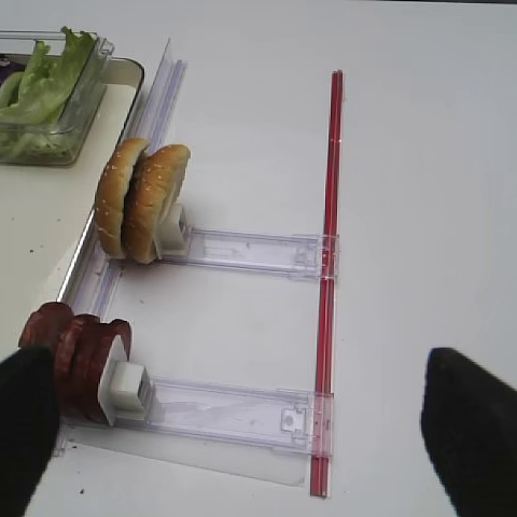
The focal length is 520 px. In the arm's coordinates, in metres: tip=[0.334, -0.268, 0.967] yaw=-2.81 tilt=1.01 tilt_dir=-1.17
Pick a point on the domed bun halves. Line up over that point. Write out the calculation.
Domed bun halves: pixel (141, 200)
Where the gripper would land: below the picture
Gap right in the picture ≈ -0.079 m
Gap up in the picture ≈ 0.182 m
Picture right, in the arm's axes = (cos(yaw), sin(yaw)) = (cos(-2.81), sin(-2.81)) = (-0.946, -0.326)
Picture up, in the arm's axes = (-sin(yaw), cos(yaw)) = (0.326, -0.946)
Move = gap right * picture right + gap up * picture up = -0.079 * (-0.946, -0.326) + 0.182 * (0.326, -0.946) = (0.134, -0.146) m
Goal = tip + move = (0.334, -0.268) + (0.134, -0.146) = (0.468, -0.414) m
Length of the move = sqrt(0.134^2 + (-0.146)^2) = 0.198 m
Lined up already (within 0.02 m)? 0.198 >= 0.02, so no
